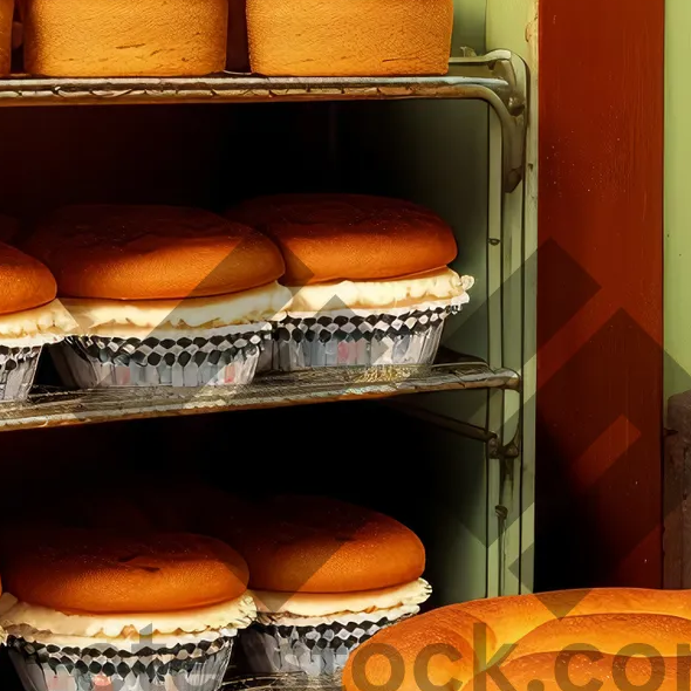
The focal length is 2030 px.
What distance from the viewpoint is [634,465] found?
2768 millimetres

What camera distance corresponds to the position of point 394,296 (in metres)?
2.35

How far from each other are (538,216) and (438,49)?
0.32 metres

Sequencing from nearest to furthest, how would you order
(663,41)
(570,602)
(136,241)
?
1. (570,602)
2. (136,241)
3. (663,41)

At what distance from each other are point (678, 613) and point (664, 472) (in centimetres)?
90

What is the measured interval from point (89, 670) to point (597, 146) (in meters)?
0.95

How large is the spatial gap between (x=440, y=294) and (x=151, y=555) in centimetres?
46

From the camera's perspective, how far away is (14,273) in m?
2.17

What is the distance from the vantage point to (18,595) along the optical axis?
7.57 feet

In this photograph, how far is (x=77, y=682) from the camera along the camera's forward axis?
2280mm

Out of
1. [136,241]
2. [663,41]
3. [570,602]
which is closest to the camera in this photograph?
[570,602]

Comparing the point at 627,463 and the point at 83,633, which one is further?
the point at 627,463

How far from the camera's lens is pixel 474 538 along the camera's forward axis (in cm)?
252

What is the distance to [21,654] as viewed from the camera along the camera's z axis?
2.31 metres

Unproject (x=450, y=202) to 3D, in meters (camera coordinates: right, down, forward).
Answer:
(0.13, -0.18, 2.58)

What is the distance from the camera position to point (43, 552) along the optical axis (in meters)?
2.32

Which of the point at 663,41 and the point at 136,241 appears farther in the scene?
the point at 663,41

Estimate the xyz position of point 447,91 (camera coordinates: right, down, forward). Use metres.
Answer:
(0.12, -0.29, 2.30)

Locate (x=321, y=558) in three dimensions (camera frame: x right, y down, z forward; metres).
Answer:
(-0.03, 0.25, 2.36)

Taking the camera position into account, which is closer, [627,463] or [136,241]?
[136,241]

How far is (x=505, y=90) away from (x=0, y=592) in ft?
2.66

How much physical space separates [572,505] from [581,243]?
1.19 ft

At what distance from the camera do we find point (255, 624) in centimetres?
239
